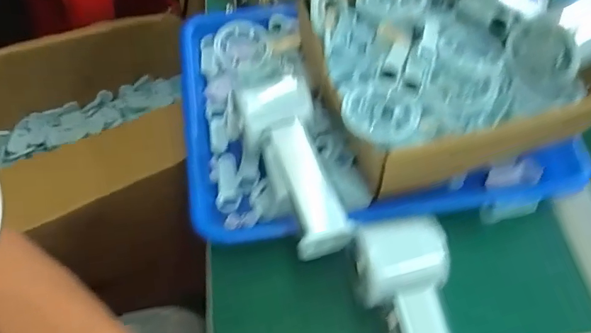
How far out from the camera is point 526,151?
1.277 ft

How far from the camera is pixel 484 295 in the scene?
384 millimetres

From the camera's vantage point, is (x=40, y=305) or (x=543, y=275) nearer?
(x=40, y=305)

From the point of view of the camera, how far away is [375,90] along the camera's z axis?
0.358m

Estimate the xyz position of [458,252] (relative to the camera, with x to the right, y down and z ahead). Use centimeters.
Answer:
(14.0, 7.4, 39.4)

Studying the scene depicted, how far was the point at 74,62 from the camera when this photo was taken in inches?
32.22

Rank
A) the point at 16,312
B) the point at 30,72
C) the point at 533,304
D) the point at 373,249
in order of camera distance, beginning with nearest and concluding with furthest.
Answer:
1. the point at 16,312
2. the point at 373,249
3. the point at 533,304
4. the point at 30,72

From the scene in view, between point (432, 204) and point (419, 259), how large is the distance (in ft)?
0.186

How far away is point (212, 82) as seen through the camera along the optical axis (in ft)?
1.459

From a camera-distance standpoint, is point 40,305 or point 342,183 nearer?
point 40,305

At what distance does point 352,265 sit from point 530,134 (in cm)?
16.0

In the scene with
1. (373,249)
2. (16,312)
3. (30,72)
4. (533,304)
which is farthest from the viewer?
(30,72)

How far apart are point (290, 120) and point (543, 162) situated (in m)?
0.217

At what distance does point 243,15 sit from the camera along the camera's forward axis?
1.551ft

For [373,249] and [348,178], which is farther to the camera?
[348,178]

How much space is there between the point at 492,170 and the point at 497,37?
111 mm

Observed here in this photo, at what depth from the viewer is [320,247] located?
1.071 ft

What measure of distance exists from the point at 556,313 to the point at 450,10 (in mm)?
268

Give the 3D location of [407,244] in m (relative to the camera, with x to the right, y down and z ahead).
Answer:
(0.081, 0.056, 0.331)

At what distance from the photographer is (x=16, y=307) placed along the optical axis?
27.8 centimetres

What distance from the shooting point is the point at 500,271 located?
15.18 inches

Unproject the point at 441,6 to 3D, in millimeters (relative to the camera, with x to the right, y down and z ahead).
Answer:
(129, -142, 407)

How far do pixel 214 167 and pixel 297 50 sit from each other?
152mm
